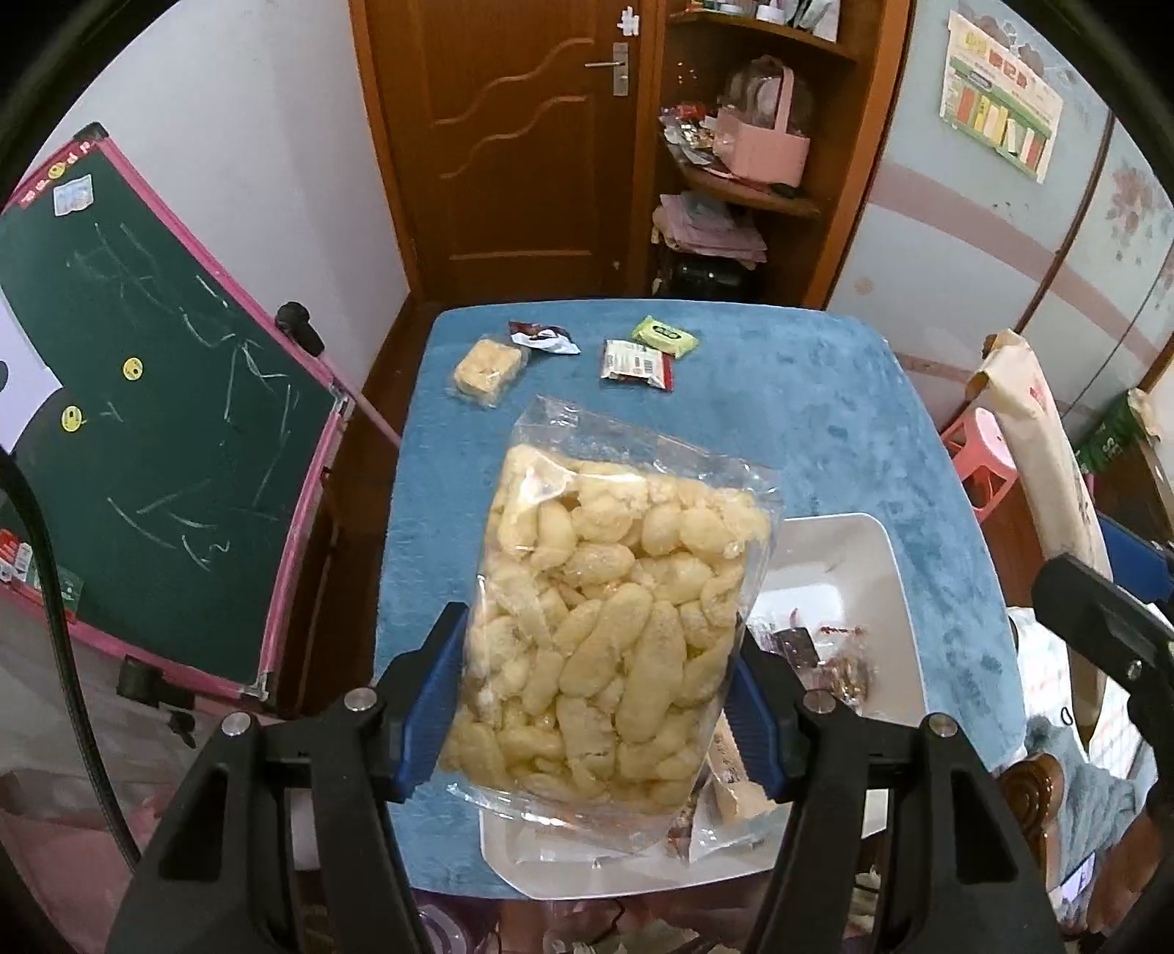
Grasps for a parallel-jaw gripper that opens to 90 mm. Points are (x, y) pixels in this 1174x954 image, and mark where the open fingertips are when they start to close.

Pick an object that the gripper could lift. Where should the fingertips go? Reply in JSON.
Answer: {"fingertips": [[597, 358], [671, 377]]}

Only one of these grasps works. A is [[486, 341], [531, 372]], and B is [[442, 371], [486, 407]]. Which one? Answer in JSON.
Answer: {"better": "A", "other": "slips"}

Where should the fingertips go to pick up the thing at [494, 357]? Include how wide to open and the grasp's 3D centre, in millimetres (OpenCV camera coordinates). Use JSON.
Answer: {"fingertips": [[503, 335], [544, 363]], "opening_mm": 77, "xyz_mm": [-72, -177, 514]}

